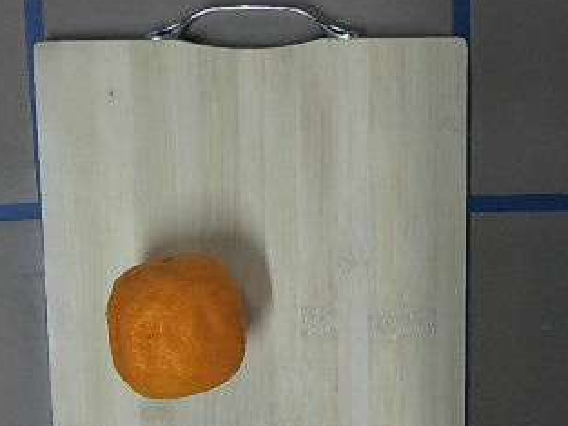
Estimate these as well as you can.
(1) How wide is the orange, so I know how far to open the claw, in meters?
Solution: 0.068 m
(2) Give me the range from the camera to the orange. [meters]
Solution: 0.418 m
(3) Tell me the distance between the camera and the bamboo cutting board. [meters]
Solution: 0.474 m
